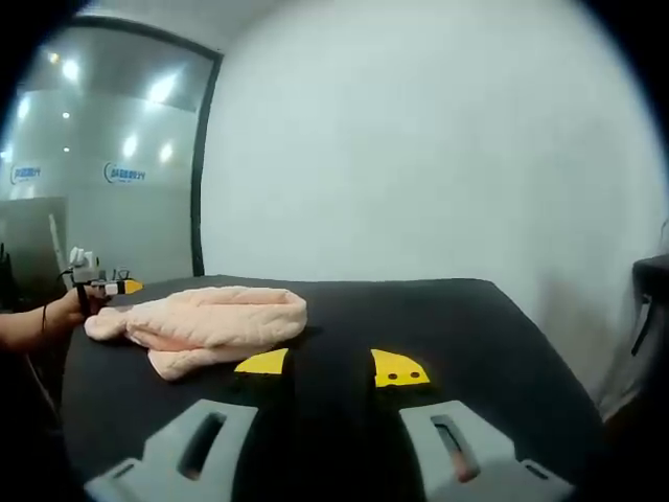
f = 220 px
How far is the spot at (371, 274) beyond the spot at (393, 316) as seen from the camera? Use cm. Use a full sentence.
Relative to the camera, the spot at (371, 274) is deeper than the spot at (393, 316) by 33.1 centimeters.
How far does the spot at (371, 274) sit from the spot at (429, 155)? Use cm. Use a full sentence.
From the spot at (429, 155) to the spot at (371, 274) it is 38.5 centimeters.
The spot at (247, 202) is how far from the camera? Use cm. Use a full sentence.
From the viewpoint of this photo, the spot at (247, 202) is 86.2 centimeters away.
How far back from the lens is the spot at (429, 155)? Use cm. Use a full sentence.
Relative to the camera, the spot at (429, 155) sits at a depth of 53.3 centimeters.
Not the pixel distance, the real one: how far is the spot at (308, 253) from the spot at (336, 142)? Use cm. Use a full sentence.
The spot at (336, 142) lies at a distance from the spot at (308, 253) of about 38.0 centimeters.
Is the spot at (336, 142) nearer than 30 centimeters to the camera or not?
no
So how far away from us is the spot at (278, 83) in this picture? Use cm. Use a full sentence.
The distance from the camera to the spot at (278, 83) is 75.0 centimeters.
What distance separates the spot at (308, 253) from the camera? Use cm. Use a full sentence.
From the viewpoint of this photo, the spot at (308, 253) is 74.2 centimeters away.
